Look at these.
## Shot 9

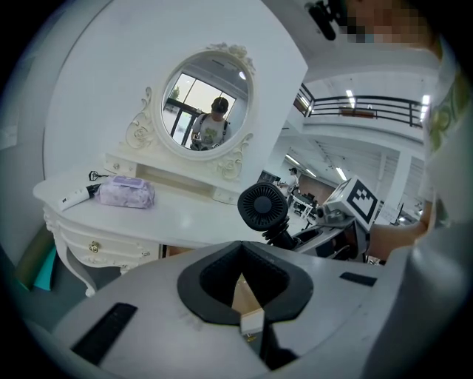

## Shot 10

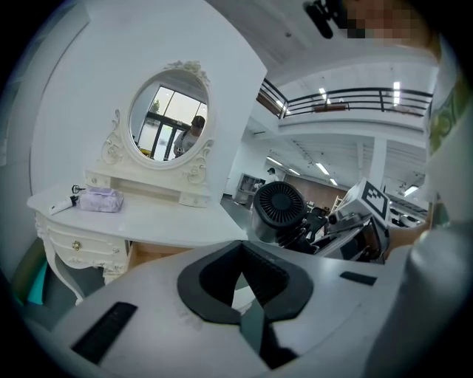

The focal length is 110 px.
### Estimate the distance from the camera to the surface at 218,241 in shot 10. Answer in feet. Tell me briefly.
About 1.3 feet from the camera.

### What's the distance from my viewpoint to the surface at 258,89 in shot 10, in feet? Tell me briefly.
2.5 feet.

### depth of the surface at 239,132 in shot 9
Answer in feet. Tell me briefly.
Looks like 1.9 feet.

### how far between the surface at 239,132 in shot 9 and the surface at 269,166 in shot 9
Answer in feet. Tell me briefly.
It's about 11.6 feet.

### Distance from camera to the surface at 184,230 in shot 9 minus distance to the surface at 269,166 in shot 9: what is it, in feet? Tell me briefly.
Roughly -11.9 feet.

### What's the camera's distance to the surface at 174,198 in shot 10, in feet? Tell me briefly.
Depth: 2.0 feet.

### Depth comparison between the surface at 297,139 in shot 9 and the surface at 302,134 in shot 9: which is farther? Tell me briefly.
The surface at 297,139 in shot 9 sits farther back.

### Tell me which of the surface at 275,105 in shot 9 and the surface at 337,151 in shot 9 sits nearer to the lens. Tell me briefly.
The surface at 275,105 in shot 9, it seems.

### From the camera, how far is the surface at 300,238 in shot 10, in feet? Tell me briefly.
Depth: 0.4 feet.

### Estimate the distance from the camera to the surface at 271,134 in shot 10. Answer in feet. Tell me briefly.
The depth is 10.0 feet.

